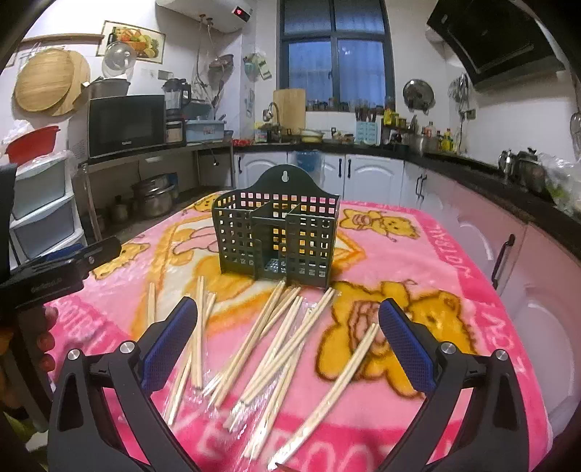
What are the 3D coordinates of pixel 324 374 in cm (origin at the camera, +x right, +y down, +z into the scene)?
(3.5, 13.2, 18.6)

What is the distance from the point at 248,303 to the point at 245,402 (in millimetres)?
145

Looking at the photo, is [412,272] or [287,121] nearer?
[412,272]

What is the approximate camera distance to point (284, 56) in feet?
5.681

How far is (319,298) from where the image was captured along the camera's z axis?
0.964 feet

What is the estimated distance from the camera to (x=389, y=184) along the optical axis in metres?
1.380

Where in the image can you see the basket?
(275, 239)

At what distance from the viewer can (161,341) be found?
0.068m

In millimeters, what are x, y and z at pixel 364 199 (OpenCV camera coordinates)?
(531, -272, 1484)

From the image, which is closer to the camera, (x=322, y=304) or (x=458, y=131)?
(x=322, y=304)

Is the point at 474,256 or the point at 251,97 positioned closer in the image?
the point at 474,256

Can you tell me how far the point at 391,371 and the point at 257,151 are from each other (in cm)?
163.3

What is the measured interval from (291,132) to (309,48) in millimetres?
1018

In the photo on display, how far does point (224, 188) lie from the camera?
166.6 cm

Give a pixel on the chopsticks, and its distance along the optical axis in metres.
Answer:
[286,348], 0.214 metres

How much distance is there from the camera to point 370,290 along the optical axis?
0.981 ft

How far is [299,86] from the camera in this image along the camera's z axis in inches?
73.45

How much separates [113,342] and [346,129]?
6.834ft

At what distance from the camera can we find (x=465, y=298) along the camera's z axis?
25.1cm
